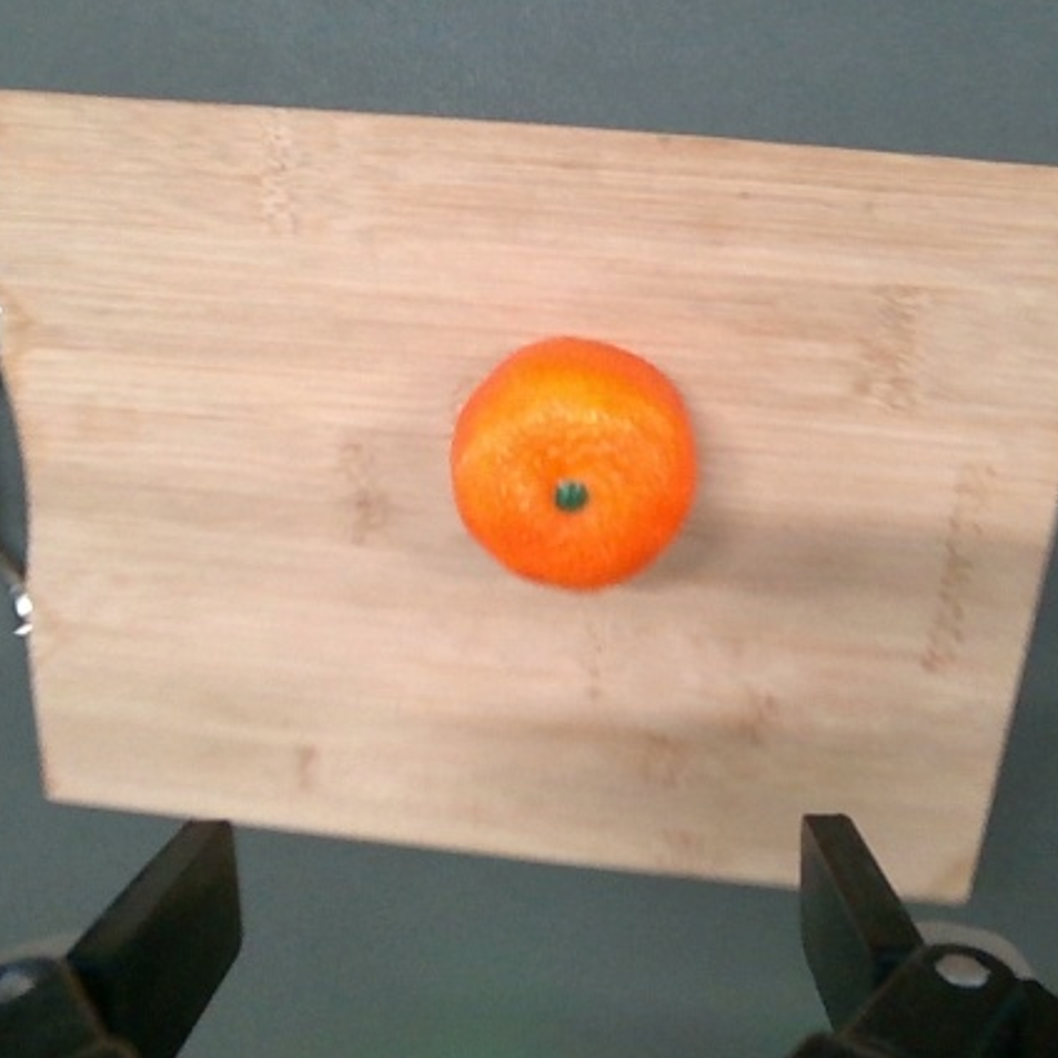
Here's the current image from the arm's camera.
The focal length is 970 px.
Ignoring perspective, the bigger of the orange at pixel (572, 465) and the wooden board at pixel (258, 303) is the wooden board.
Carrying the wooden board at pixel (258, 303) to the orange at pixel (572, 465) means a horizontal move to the right in the frame.
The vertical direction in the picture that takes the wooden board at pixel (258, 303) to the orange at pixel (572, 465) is down.
